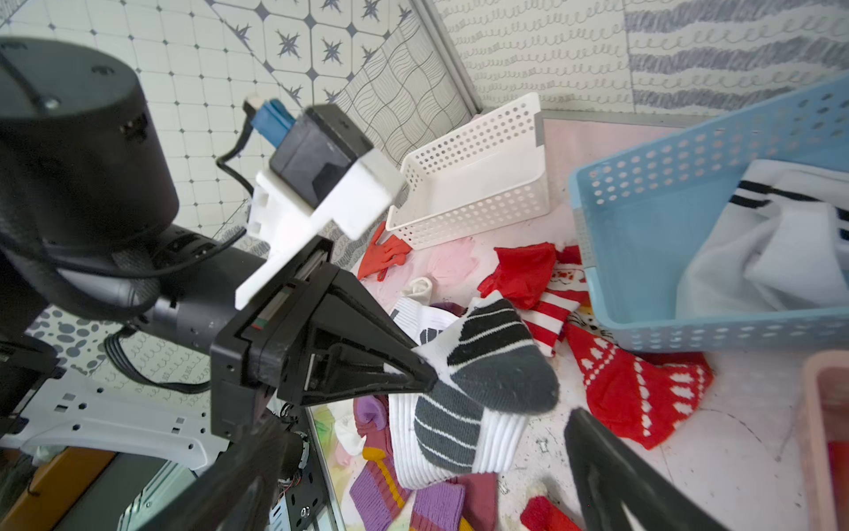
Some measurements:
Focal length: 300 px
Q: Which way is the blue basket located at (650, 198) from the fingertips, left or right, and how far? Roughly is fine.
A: right: 30 cm
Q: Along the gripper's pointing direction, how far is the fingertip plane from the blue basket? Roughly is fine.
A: 32 cm
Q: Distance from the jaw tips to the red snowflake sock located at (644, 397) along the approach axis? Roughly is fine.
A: 14 cm
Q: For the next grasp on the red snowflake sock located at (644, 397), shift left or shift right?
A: right
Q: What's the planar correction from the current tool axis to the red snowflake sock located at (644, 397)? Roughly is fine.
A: right: 21 cm / down: 15 cm
